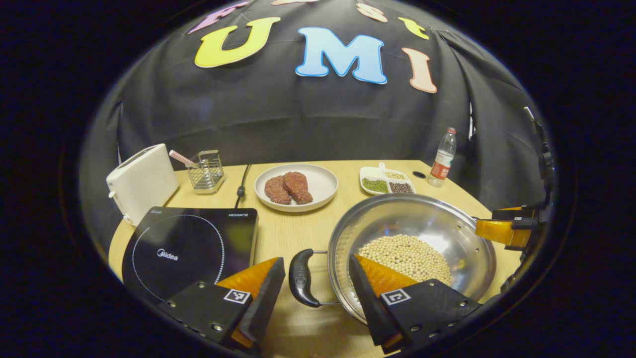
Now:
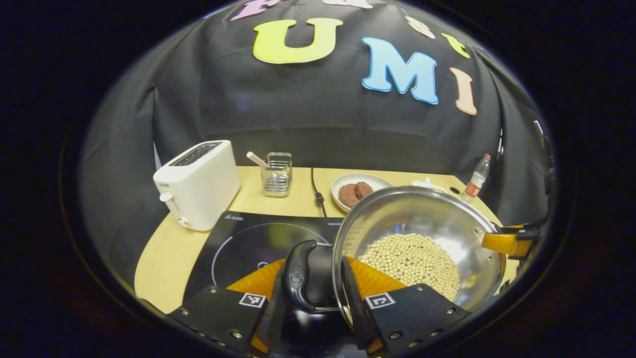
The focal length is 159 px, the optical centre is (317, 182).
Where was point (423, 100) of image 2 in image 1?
[368, 81]
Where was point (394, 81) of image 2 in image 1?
[332, 65]
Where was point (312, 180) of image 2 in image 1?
[244, 176]
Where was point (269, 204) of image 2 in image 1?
[199, 200]
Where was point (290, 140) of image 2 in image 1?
[227, 138]
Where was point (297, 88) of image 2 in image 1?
[229, 86]
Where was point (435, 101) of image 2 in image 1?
[383, 81]
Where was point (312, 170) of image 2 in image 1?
[249, 166]
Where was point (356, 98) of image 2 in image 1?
[291, 88]
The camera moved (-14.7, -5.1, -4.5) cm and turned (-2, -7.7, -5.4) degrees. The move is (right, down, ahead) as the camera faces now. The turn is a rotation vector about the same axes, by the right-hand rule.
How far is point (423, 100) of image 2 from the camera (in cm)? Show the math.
Same point in image 1: (368, 81)
Lens distortion: too large to triangulate
Depth by eye ≈ 49.0 cm
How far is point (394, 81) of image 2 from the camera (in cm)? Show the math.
Same point in image 1: (332, 65)
Lens distortion: too large to triangulate
Depth by eye ≈ 45.4 cm
